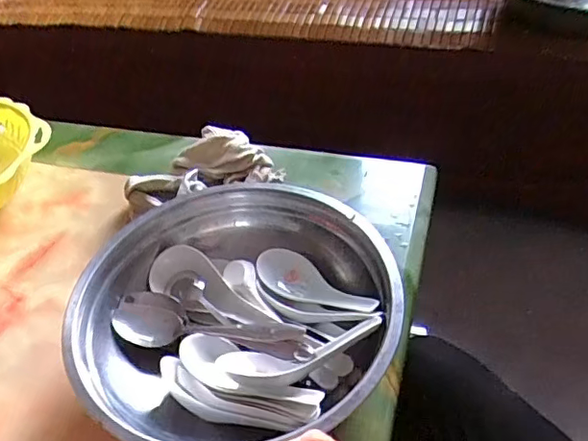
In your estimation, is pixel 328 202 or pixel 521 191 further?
pixel 521 191

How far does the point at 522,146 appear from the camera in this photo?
1.07 m

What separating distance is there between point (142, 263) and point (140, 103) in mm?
957

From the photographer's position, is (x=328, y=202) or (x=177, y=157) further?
(x=177, y=157)

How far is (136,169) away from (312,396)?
387 mm

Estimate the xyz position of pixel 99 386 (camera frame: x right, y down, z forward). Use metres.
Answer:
(-0.143, 0.122, 0.394)

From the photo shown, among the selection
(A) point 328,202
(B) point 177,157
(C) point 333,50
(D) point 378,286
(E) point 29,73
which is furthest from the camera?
(E) point 29,73

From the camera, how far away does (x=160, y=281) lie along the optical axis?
1.659 ft

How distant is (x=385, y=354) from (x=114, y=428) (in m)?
0.19

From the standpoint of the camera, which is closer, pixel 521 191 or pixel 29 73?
pixel 521 191

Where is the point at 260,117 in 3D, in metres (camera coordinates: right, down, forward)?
(-0.078, -0.241, 1.274)

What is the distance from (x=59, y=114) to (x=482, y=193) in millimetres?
1096

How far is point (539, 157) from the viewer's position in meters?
1.09

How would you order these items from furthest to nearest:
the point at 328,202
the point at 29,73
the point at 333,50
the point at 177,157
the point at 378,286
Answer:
the point at 29,73
the point at 333,50
the point at 177,157
the point at 328,202
the point at 378,286

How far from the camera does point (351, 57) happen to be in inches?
38.91

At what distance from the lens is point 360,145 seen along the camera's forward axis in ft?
3.92

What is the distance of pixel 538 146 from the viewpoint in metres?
1.08

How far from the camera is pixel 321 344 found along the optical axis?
16.75 inches

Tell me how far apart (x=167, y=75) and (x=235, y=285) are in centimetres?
88.7

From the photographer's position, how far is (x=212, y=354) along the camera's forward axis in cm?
44.1

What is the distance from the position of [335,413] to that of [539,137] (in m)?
0.89

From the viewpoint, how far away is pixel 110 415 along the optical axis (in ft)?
1.20

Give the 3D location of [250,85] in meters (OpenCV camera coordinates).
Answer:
(-0.096, -0.295, 1.192)
